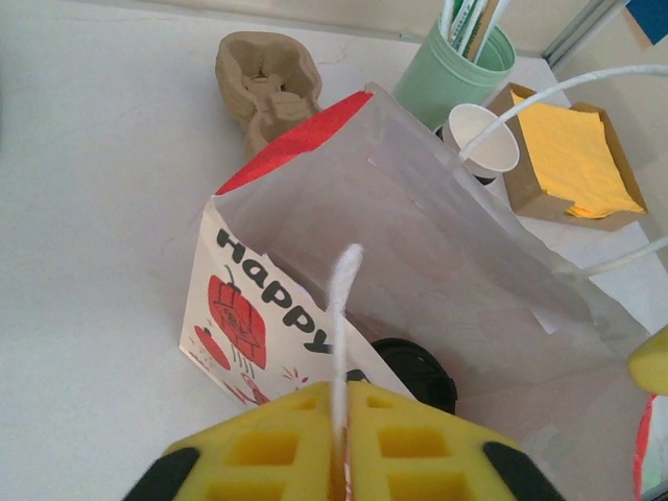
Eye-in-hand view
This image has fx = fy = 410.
- Quick check: how far is the spot at (526,279) from the paper bag near (418,219)? In m, please. Answer in a sentence.
- They're about 0.072 m apart.
- Quick check: how far is the spot at (288,292) from the spot at (559,278)? In m, please. Answer in a sentence.
- They're about 0.145 m apart.
- Quick check: how far is the spot at (171,172) from the spot at (502,346)? In m, please. Answer in a sentence.
- They're about 0.362 m apart.
- Quick check: how far is the spot at (289,336) from the spot at (543,392)? In m, please. Answer in a sentence.
- They're about 0.183 m apart.
- Find the depth of the spot at (289,336). In m, please. Tell me briefly.
- Somewhere near 0.176 m.
- Is the camera more than 0.4 m away from the paper bag near (418,219)? True or false?
- False.
- More than 0.31 m between the camera and the spot at (288,292)? True or false?
- False.
- Is the separation between the spot at (171,172) and the camera under 0.22 m? True or false?
- False.
